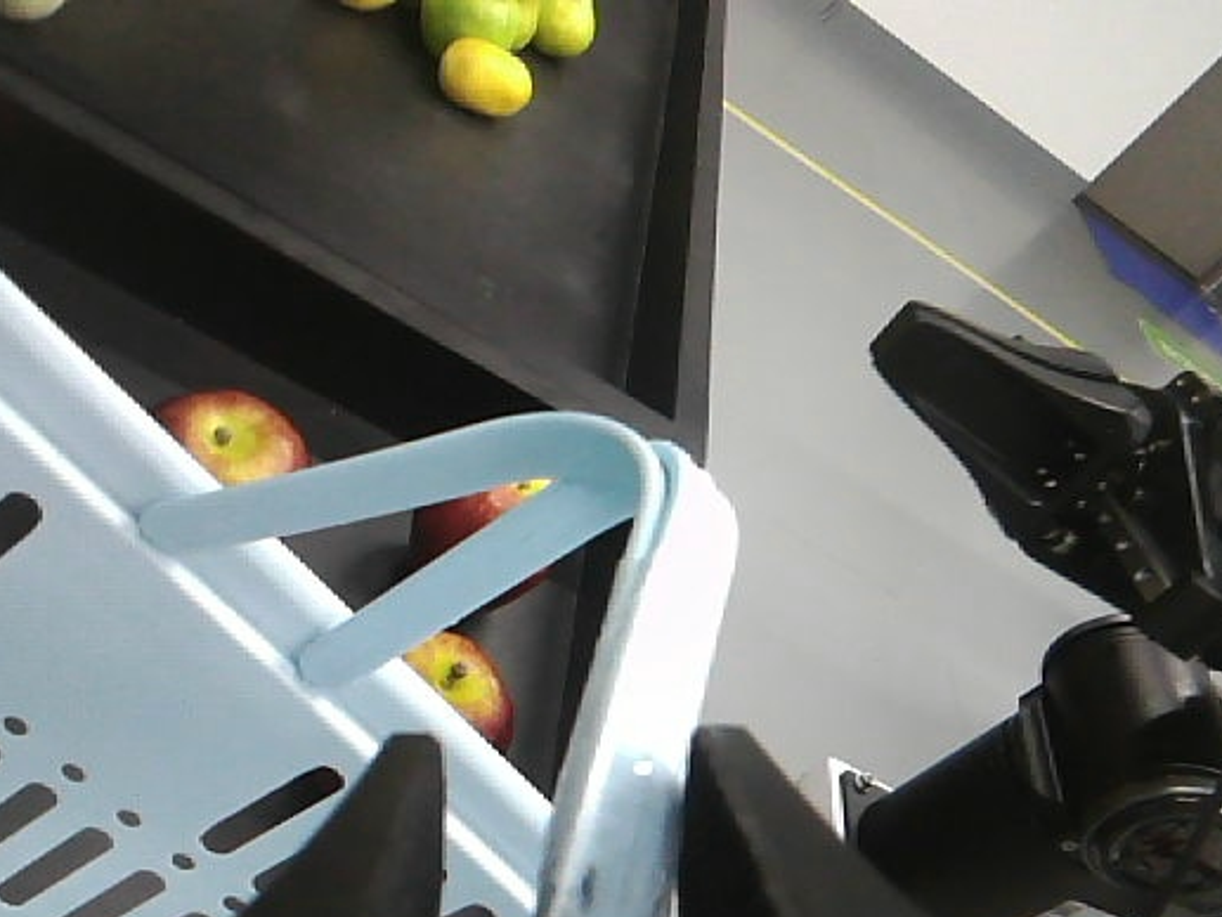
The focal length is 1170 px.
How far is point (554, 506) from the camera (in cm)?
18.1
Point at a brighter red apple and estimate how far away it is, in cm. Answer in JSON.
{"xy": [230, 431], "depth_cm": 49.4}
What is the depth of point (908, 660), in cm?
216.1
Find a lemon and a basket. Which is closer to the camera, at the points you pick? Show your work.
Lemon: pixel (483, 76), depth ≈ 91.1 cm
Basket: pixel (109, 703), depth ≈ 26.3 cm
Compare the depths: 26.3 < 91.1
Closer to the camera: basket
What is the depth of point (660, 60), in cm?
124.1
